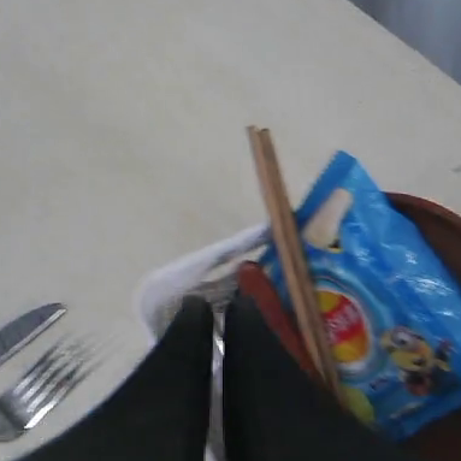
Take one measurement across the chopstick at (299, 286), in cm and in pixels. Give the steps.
Physical size ≈ 13.8 cm
Endpoints: (255, 127), (328, 387)
Apparent size = sqrt((328 - 255)^2 + (387 - 127)^2) = 270 px
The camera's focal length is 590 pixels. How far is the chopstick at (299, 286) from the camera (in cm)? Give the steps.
Depth = focal length * physical size / apparent size = 590 * 13.8 / 270 = 30.2 cm
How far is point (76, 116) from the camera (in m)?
0.45
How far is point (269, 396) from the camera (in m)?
0.08
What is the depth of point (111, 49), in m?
0.48
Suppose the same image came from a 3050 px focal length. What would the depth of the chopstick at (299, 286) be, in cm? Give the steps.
Depth = focal length * physical size / apparent size = 3050 * 13.8 / 270 = 155.9 cm
